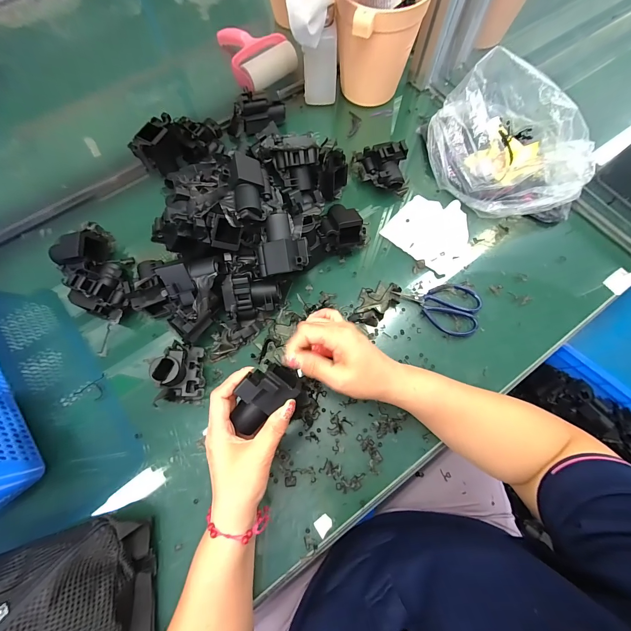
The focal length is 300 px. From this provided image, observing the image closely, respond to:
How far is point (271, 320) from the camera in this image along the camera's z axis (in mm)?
405

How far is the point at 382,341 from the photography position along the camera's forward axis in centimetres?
39.7

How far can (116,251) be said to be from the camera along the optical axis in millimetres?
464

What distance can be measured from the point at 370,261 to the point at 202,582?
39.6 centimetres

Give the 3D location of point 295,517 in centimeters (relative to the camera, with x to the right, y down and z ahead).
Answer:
(-2.2, 22.7, 33.4)

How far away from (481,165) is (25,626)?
71.2 centimetres

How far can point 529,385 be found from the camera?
913 mm

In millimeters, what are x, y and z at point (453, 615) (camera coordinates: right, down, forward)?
(100, 217, 216)

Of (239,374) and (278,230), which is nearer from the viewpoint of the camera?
(239,374)

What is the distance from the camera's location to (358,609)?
25.9 cm

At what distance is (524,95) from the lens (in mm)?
419

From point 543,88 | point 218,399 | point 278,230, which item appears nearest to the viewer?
point 218,399

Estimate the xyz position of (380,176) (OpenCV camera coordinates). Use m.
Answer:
(0.099, -0.210, 0.450)

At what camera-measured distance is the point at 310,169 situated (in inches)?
16.78

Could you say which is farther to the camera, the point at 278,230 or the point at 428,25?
the point at 428,25

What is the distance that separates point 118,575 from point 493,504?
50.0cm

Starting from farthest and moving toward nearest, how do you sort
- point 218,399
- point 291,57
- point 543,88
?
point 291,57
point 543,88
point 218,399

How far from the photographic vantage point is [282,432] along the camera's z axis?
276 millimetres

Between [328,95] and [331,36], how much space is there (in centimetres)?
8.5

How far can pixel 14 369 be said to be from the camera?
1.304 ft

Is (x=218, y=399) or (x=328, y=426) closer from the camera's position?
(x=218, y=399)

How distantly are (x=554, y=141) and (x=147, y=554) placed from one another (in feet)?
2.410

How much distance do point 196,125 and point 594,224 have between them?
641 mm
